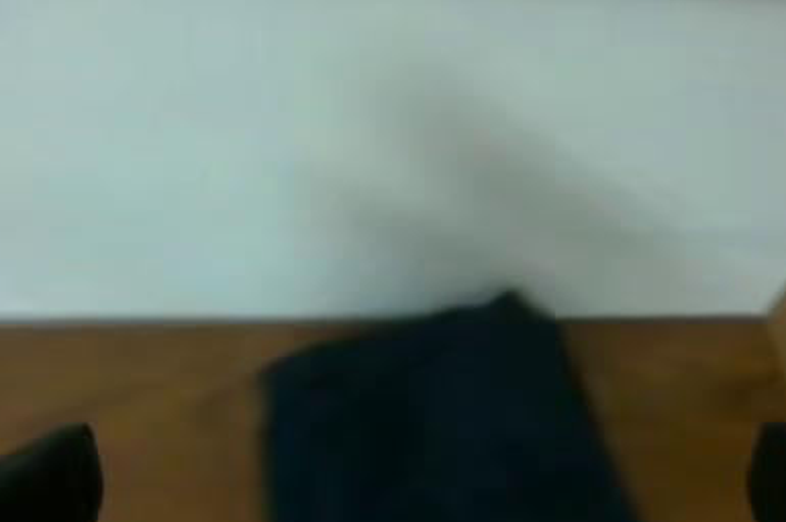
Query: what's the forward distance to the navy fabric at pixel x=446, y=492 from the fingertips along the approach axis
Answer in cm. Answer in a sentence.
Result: Looking down the gripper's axis, the fingertips are behind the navy fabric at pixel x=446, y=492 by 28.7 centimetres.
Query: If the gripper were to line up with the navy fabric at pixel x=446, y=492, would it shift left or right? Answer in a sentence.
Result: With respect to the fingers, the navy fabric at pixel x=446, y=492 is located on the right.
